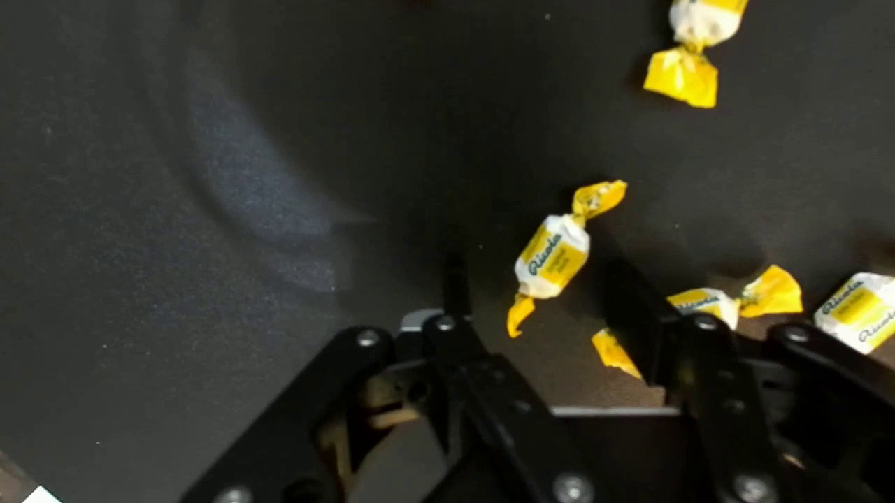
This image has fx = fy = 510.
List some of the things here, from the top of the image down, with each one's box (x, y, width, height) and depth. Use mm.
- yellow white wrapped candy: [643, 0, 104, 108]; 138 mm
- yellow white wrapped candy: [507, 180, 120, 157]; 150 mm
- yellow white wrapped candy: [592, 265, 211, 114]; 156 mm
- yellow white wrapped candy: [815, 272, 80, 82]; 159 mm

